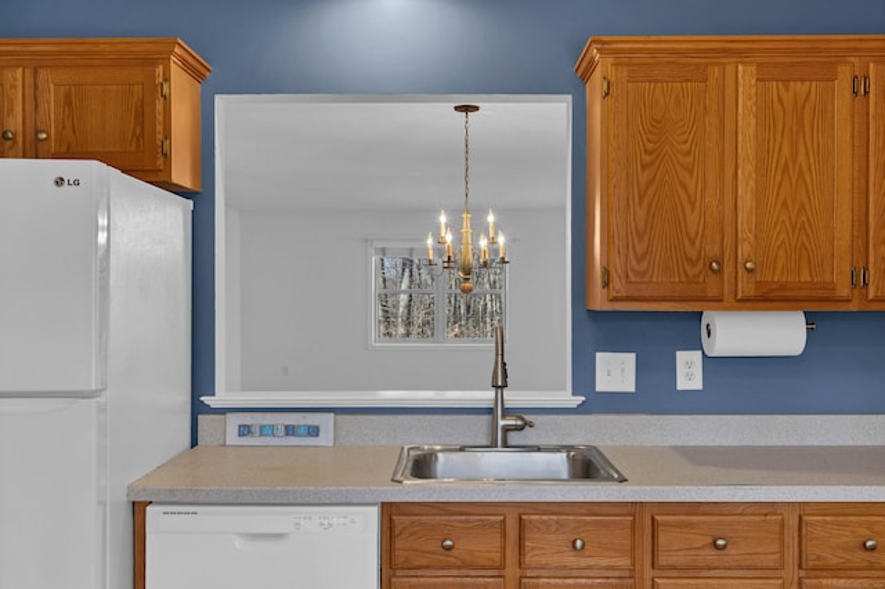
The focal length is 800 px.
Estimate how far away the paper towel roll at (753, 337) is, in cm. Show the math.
Endpoints: (700, 333), (807, 333)
Physical size ≈ 32.2 cm
Apparent size = 807 − 700 = 107 px
Distance = focal length × physical size / apparent size = 800 × 32.2 / 107 = 240.7 cm
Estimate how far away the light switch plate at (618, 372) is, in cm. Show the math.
Endpoints: (595, 372), (636, 372)
Physical size ≈ 13.2 cm
Apparent size = 636 − 595 = 41 px
Distance = focal length × physical size / apparent size = 800 × 13.2 / 41 = 257.6 cm
